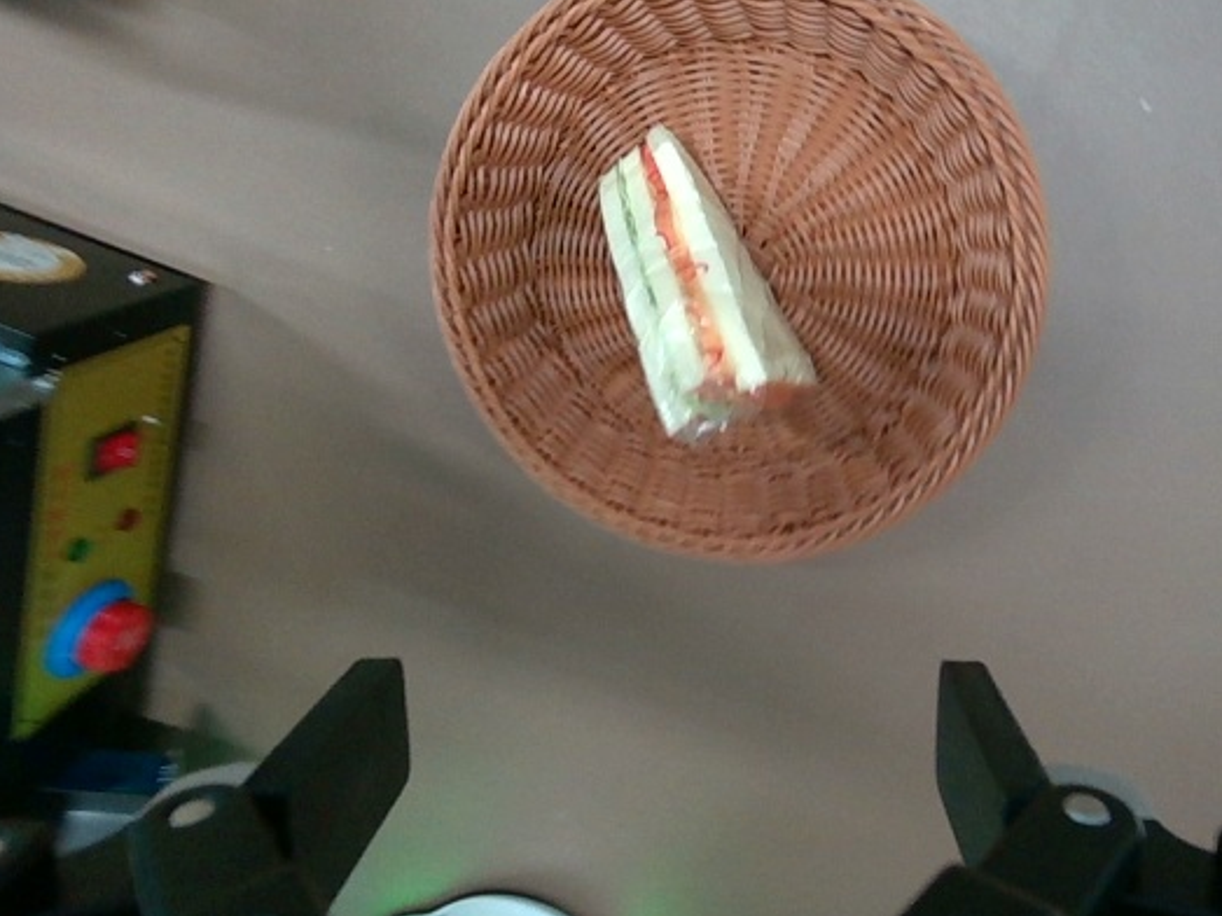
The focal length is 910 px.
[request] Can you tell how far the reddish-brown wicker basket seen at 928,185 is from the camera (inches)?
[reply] 17.5 inches
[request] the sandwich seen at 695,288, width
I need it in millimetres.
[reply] 64 millimetres
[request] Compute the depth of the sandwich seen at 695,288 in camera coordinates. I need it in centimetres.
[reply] 38.9 centimetres
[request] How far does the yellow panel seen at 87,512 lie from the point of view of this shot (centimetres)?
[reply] 47.9 centimetres
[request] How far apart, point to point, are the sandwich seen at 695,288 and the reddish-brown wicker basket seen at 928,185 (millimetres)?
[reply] 136 millimetres
